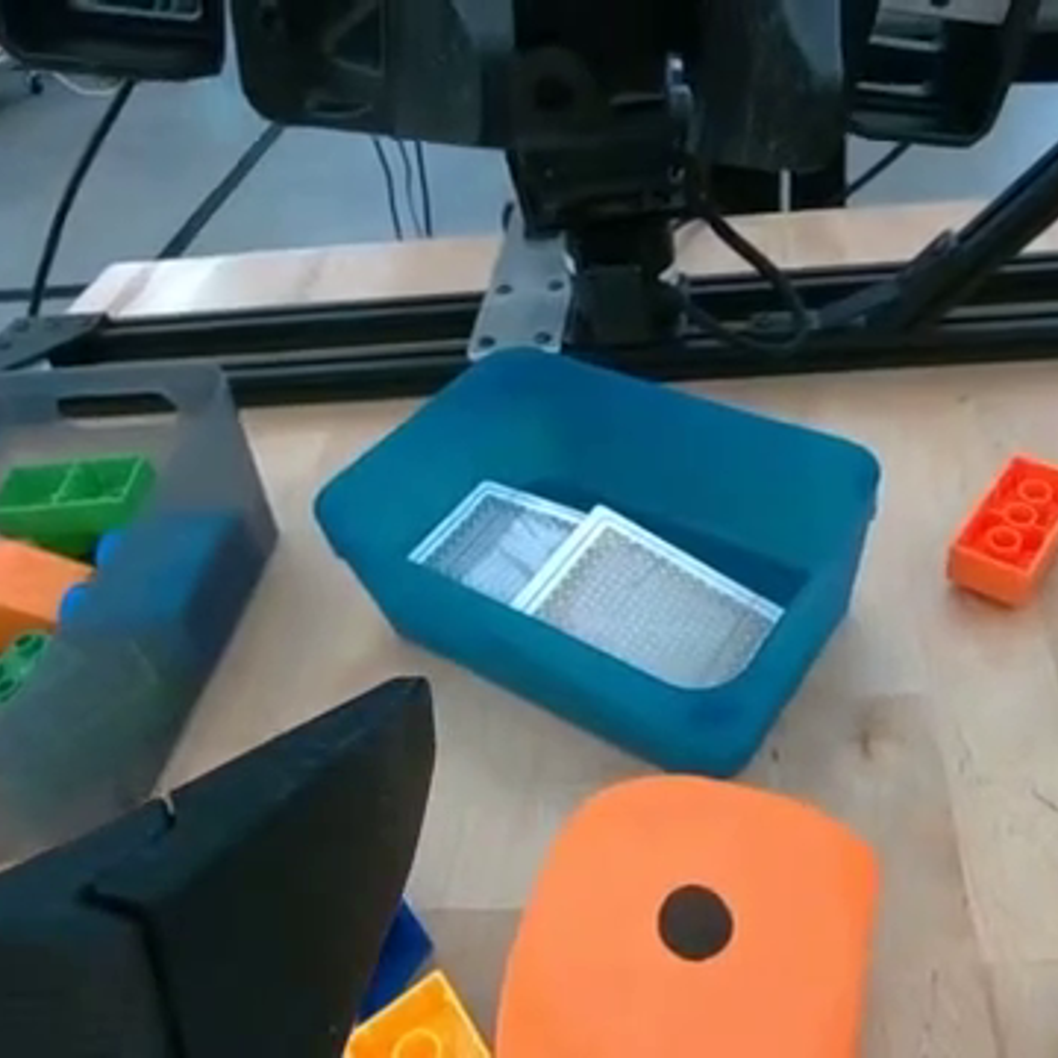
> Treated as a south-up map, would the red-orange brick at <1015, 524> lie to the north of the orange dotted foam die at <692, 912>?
no
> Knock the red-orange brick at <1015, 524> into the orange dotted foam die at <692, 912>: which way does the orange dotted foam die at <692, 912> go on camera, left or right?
left
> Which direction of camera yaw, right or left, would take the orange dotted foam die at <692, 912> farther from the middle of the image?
left
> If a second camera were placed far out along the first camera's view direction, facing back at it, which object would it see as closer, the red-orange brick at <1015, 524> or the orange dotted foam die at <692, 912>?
the red-orange brick
